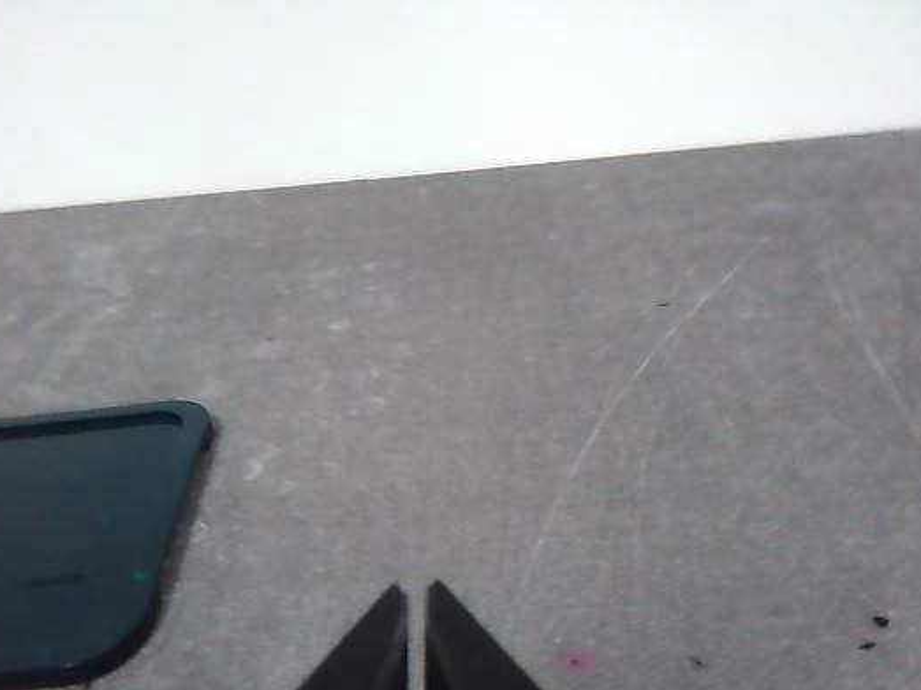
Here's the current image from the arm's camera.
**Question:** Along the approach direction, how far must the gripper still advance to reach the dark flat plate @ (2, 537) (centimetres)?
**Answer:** 18 cm ahead.

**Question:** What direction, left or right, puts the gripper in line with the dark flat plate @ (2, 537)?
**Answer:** Pretty sure it's left.

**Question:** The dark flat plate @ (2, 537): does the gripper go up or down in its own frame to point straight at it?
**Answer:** Go down.

